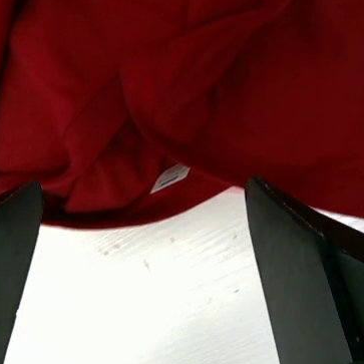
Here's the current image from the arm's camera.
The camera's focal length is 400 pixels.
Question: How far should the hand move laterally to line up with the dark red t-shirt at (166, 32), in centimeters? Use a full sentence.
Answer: The left/right displacement of the dark red t-shirt at (166, 32) relative to the tool tip is 1.0 centimeters right.

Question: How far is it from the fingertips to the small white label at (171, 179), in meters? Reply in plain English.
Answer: Straight-line range from the fingertips to the small white label at (171, 179): 0.084 meters.

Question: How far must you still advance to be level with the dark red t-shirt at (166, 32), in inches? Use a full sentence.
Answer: The fingertips would draw even with the dark red t-shirt at (166, 32) after a forward move of 3.1 inches.

